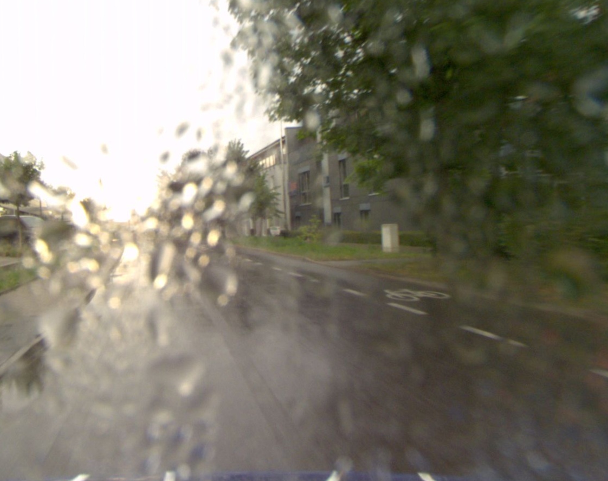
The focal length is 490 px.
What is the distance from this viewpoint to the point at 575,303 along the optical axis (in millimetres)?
8625

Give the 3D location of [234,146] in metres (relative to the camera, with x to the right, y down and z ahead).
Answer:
(-5.85, -7.64, 39.90)

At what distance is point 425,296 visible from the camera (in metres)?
10.3

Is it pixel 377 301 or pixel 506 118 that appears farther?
pixel 506 118

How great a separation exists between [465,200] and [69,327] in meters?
10.2

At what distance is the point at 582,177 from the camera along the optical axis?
9.73m

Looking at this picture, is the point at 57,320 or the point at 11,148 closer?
the point at 57,320

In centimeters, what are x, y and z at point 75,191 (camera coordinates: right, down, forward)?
(-1796, -380, 3564)

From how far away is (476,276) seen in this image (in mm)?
11524

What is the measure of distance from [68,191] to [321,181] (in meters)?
19.6

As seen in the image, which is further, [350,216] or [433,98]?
[350,216]

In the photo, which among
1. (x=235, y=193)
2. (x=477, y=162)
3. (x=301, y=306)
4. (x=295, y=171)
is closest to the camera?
(x=301, y=306)

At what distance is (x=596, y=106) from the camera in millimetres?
8896

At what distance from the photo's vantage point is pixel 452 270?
12.2m

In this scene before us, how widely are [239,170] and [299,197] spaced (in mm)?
5810

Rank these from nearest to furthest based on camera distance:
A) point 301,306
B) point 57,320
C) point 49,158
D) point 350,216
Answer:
point 57,320
point 301,306
point 49,158
point 350,216

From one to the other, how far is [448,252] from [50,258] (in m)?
14.7

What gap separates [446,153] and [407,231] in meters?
13.7

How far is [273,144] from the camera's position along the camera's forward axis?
50266 mm

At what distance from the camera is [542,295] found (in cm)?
949

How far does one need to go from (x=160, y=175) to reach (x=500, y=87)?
6105 cm

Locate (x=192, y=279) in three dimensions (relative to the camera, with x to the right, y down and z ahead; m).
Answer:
(-3.48, 1.20, 14.86)

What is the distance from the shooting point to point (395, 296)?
33.8 ft
